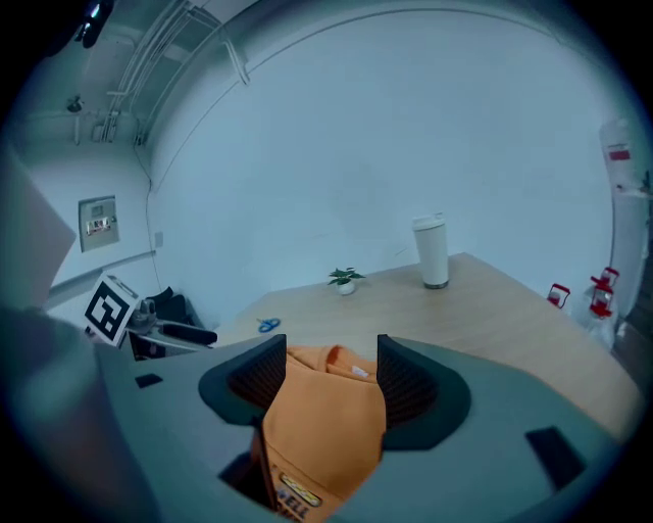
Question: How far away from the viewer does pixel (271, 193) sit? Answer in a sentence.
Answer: In this image, the depth of pixel (271, 193) is roughly 27.1 inches.

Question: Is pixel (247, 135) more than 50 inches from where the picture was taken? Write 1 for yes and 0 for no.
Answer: 0

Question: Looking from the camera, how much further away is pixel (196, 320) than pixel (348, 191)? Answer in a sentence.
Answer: The front-to-back separation from pixel (348, 191) back to pixel (196, 320) is 32.6 inches.

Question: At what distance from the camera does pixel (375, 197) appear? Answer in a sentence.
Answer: The distance between the lens and pixel (375, 197) is 22.0 inches.

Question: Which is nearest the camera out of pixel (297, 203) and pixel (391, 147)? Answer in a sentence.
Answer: Between pixel (391, 147) and pixel (297, 203), the nearer to the camera turns out to be pixel (391, 147).

